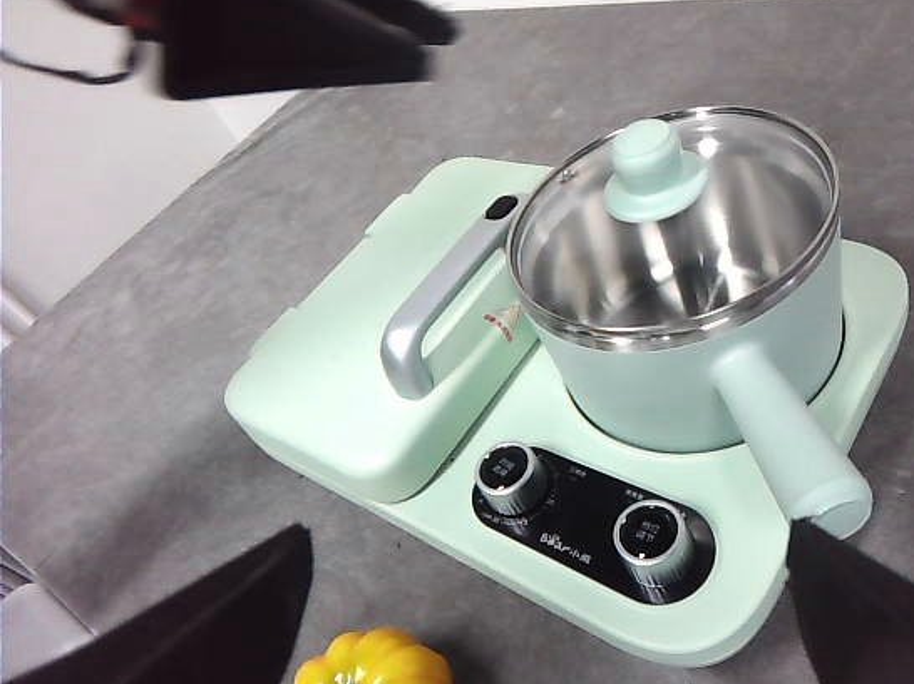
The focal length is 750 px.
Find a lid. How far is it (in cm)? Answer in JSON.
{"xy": [690, 218], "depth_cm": 36.2}
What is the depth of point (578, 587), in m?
0.35
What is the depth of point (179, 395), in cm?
64.1
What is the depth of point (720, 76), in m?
0.68
